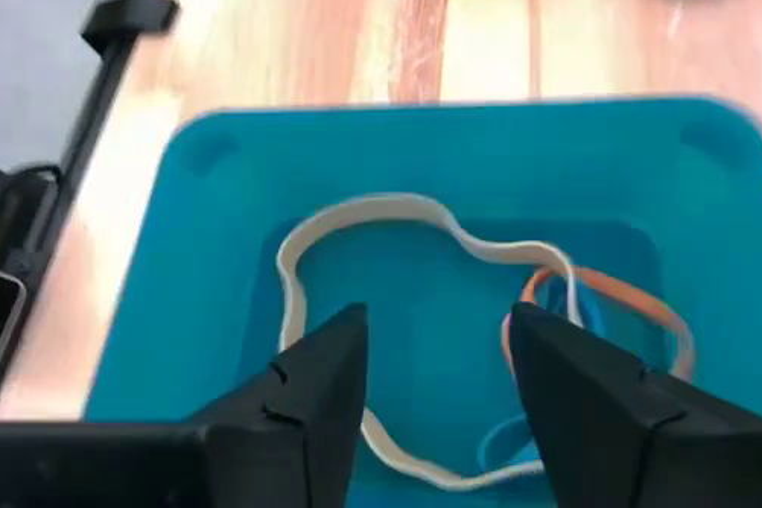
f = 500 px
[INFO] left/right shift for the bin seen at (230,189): Left 7.2 centimeters.
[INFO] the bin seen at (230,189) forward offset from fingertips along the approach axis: 8.9 centimeters.
